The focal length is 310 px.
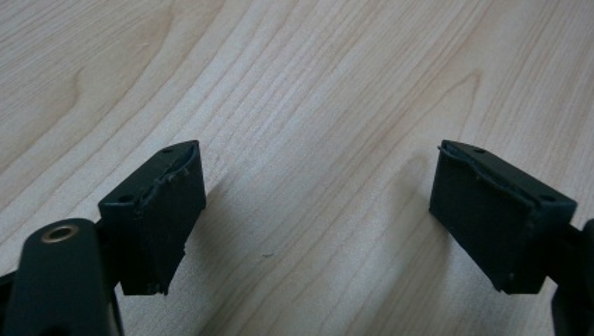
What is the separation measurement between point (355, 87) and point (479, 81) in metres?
0.052

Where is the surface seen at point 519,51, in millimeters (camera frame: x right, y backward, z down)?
(97, -131, -51)

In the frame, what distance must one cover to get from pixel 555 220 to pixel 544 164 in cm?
6.1

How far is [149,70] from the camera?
12.7 centimetres

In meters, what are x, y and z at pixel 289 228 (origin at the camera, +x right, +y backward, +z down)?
(-0.003, -0.099, 0.020)

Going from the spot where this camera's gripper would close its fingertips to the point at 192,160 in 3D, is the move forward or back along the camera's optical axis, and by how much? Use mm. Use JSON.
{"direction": "back", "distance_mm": 27}

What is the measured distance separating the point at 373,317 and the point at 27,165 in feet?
0.424

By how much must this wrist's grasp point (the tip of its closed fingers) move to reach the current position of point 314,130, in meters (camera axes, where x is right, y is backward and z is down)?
(-0.003, -0.003, -0.016)

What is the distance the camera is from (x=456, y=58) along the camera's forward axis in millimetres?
129

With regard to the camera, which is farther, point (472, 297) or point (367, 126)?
point (367, 126)

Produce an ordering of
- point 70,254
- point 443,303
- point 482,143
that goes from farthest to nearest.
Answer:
point 482,143
point 443,303
point 70,254

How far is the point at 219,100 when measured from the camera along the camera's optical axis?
4.75 inches

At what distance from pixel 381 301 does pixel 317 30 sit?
0.370ft

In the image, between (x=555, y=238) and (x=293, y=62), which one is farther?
(x=293, y=62)

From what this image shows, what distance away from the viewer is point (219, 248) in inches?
3.82

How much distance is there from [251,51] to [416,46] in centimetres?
7.2

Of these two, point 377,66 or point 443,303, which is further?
point 377,66

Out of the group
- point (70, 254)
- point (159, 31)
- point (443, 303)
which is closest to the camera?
point (70, 254)

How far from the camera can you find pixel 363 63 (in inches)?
5.04

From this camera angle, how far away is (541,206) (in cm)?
6.0

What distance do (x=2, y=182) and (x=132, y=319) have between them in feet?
0.231

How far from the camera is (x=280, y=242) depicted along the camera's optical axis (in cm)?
9.8

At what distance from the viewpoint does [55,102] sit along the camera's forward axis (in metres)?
0.120

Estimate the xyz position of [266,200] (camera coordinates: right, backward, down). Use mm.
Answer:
(-10, -103, 11)

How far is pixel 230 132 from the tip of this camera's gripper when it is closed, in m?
0.038

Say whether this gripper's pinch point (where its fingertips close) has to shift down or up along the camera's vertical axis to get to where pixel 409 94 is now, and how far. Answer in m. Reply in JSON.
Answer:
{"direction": "up", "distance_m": 0.032}

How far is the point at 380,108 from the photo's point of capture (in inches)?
4.68
